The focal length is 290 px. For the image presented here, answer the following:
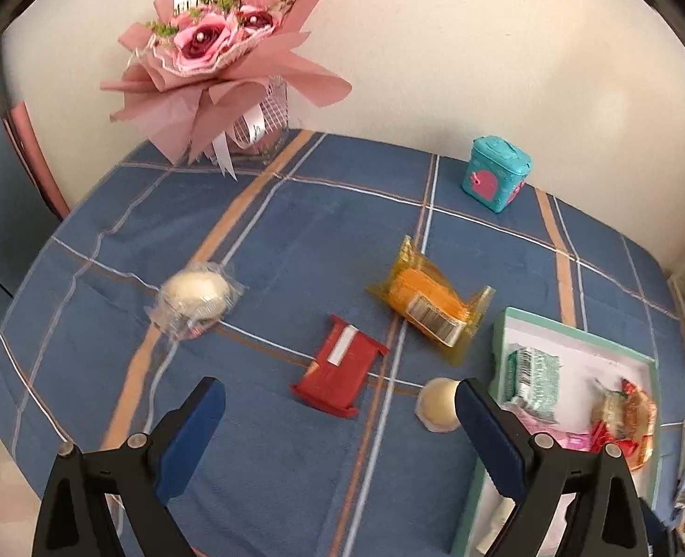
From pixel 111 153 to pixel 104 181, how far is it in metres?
0.326

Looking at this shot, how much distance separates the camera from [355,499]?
16.6cm

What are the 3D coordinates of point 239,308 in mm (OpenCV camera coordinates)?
(-98, 27, 259)

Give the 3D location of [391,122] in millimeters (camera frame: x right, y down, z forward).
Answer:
(81, -261, 426)

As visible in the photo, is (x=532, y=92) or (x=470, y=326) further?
(x=532, y=92)

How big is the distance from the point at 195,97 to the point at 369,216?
25.7 cm

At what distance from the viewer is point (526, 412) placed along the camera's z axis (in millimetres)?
177

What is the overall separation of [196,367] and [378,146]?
1.363ft

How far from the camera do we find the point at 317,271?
28.7cm

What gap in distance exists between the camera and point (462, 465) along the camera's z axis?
0.591ft

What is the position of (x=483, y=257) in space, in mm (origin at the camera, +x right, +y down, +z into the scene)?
(162, -26, 303)

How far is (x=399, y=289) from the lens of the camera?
238 millimetres

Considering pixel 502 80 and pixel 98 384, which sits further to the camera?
pixel 502 80

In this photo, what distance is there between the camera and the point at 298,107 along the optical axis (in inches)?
17.31

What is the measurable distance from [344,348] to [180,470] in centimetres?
16.4

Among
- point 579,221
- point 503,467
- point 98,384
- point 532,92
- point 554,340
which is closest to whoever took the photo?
point 503,467

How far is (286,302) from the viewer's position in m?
0.265

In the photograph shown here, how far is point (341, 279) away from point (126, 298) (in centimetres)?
24.4

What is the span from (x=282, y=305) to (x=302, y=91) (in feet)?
0.775

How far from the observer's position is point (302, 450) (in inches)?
7.41

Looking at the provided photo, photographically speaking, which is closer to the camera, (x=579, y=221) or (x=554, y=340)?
(x=554, y=340)

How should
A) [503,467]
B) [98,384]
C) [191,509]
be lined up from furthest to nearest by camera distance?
[98,384] → [191,509] → [503,467]

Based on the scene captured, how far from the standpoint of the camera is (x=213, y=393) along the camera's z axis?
0.089 m
